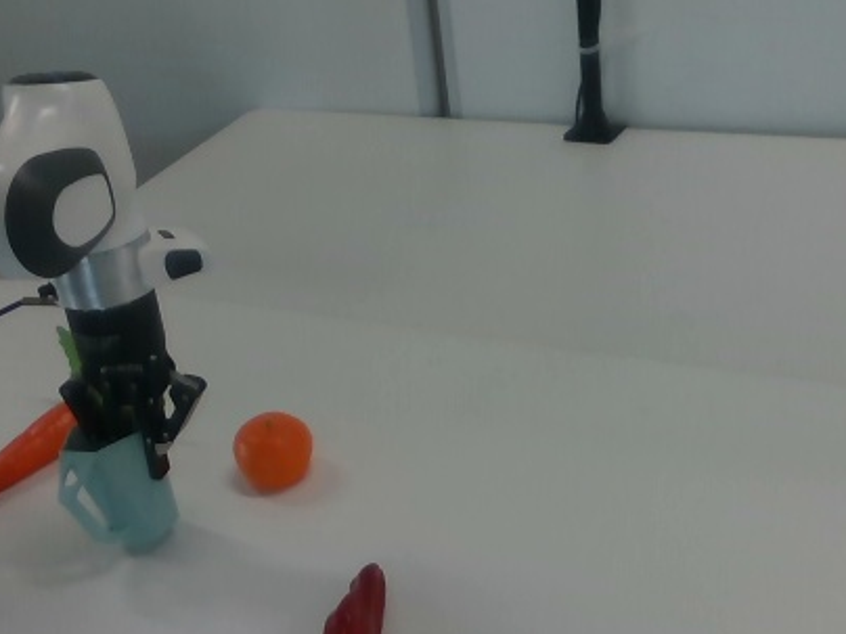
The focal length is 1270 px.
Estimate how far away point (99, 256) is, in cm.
99.1
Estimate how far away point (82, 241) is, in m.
0.922
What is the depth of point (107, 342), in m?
1.032
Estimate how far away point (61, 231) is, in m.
0.903
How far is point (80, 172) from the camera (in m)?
0.918
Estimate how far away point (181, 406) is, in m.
1.074
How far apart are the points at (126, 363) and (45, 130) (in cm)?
20.9
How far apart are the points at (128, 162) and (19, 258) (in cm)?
14.4
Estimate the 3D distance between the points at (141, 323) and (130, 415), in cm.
10.6
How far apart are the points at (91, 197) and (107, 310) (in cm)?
14.0
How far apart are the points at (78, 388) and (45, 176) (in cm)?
26.1
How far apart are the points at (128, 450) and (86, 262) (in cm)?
20.1
